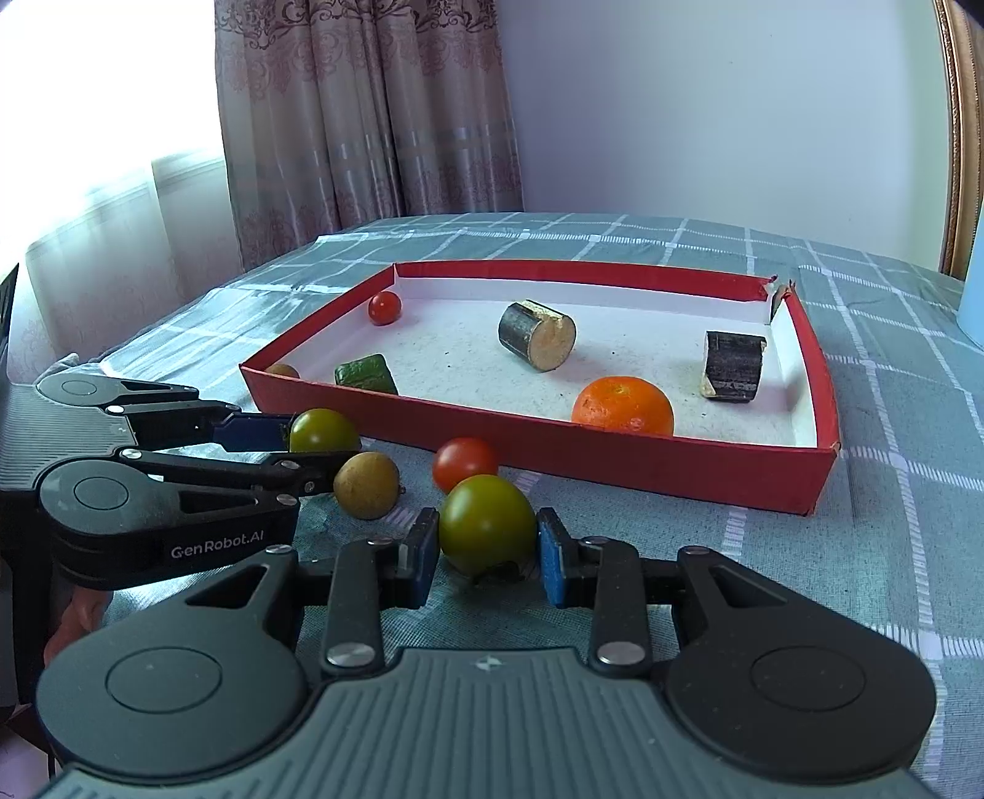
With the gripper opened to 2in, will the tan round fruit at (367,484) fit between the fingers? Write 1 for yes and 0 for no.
1
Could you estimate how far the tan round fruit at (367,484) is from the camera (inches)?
About 7.2in from the camera.
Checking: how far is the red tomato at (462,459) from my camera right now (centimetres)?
The depth is 19.0cm.
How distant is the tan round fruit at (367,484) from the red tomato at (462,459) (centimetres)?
Just about 4.1cm.
